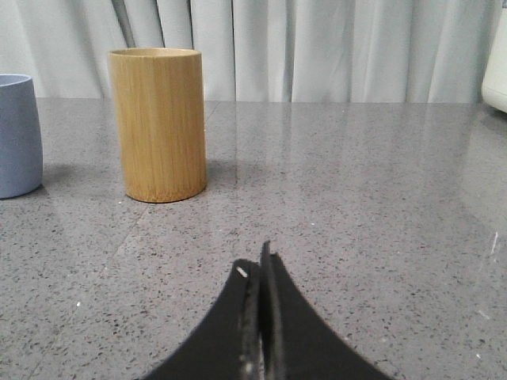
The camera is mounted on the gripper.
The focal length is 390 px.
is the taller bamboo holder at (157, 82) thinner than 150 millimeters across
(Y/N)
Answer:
Y.
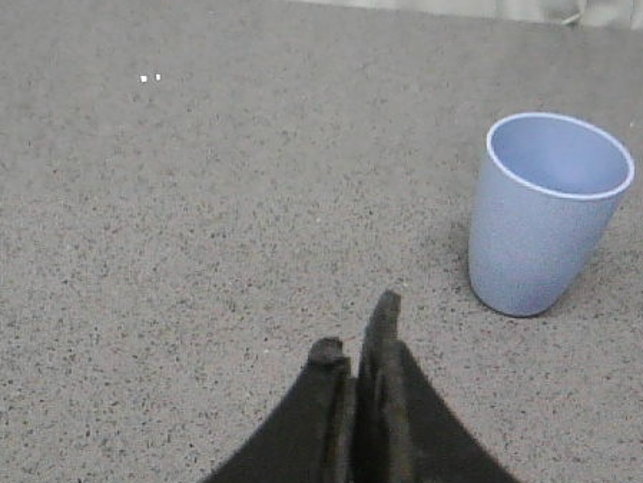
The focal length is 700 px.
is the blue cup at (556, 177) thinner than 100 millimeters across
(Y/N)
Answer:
Y.
